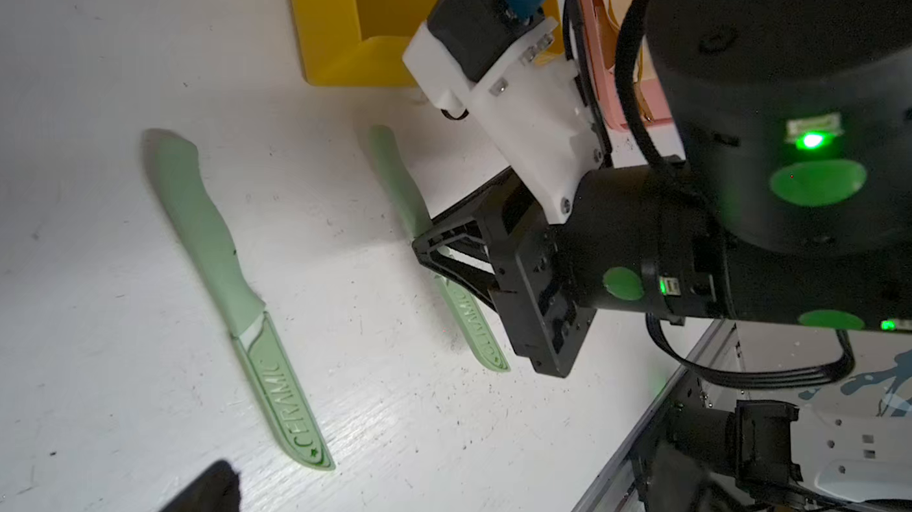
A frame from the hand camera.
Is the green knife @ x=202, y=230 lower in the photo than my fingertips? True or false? False.
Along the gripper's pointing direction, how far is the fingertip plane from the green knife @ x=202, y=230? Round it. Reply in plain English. The approach depth from the fingertips to the green knife @ x=202, y=230 is about 12 centimeters.
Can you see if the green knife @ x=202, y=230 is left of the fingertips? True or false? true
